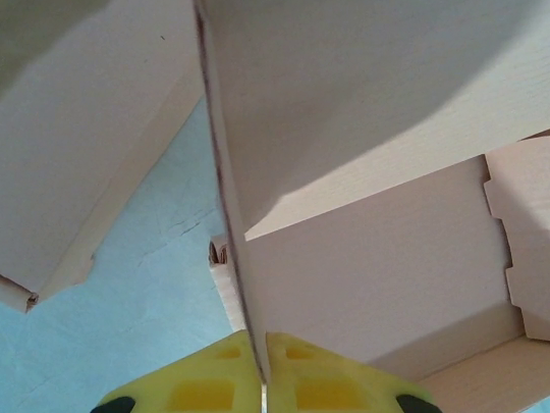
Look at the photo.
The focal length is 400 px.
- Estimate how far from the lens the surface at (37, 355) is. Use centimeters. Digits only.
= 16.4
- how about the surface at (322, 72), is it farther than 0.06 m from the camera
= yes
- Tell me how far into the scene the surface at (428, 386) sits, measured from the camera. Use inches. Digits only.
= 7.6
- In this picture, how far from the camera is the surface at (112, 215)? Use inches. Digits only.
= 6.0
